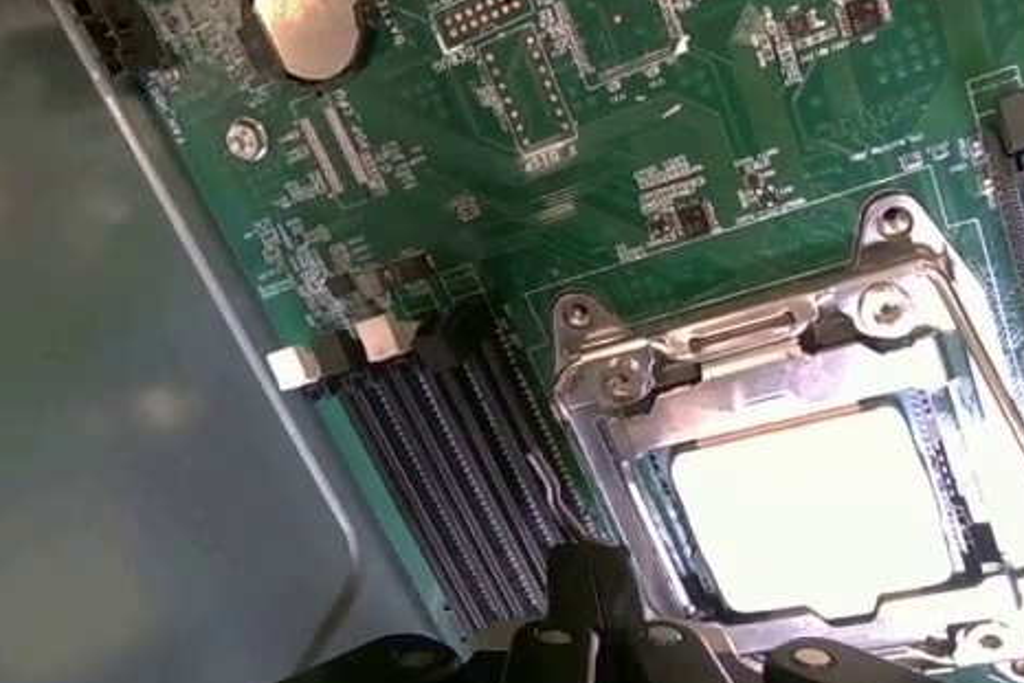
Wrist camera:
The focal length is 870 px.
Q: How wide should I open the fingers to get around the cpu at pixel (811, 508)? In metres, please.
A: 0.042 metres.
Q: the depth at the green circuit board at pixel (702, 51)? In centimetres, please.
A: 13.7 centimetres.
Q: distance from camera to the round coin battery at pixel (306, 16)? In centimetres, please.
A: 14.6 centimetres.
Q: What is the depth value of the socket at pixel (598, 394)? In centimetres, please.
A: 16.1 centimetres.
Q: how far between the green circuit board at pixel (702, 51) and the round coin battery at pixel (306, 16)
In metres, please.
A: 0.066 metres.
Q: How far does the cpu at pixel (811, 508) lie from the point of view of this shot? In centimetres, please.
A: 15.6 centimetres.
